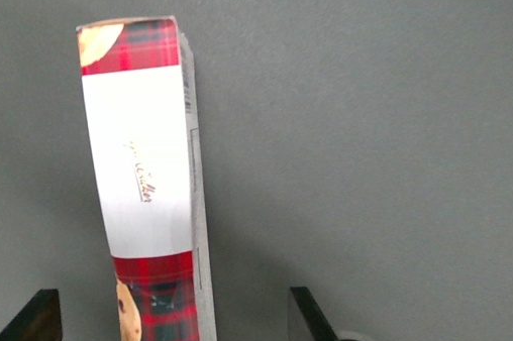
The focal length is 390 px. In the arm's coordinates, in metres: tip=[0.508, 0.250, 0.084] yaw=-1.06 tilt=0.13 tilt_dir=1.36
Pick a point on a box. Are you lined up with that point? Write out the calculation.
Box: pixel (146, 209)
Where the gripper would land: (170, 288)
Offset right in the image ~ -0.007 m
Offset up in the image ~ 0.035 m
Image right, in the arm's axes = (cos(yaw), sin(yaw)) = (cos(-1.06), sin(-1.06)) = (0.489, -0.872)
Image up, in the arm's axes = (-sin(yaw), cos(yaw)) = (0.872, 0.489)
Move = offset right * image right + offset up * image up = -0.007 * (0.489, -0.872) + 0.035 * (0.872, 0.489) = (0.027, 0.023) m
Target = tip + move = (0.508, 0.250) + (0.027, 0.023) = (0.535, 0.273) m
Length of the move = sqrt(0.027**2 + 0.023**2) = 0.035 m
Lined up (within 0.02 m)? 0.035 >= 0.02, so no
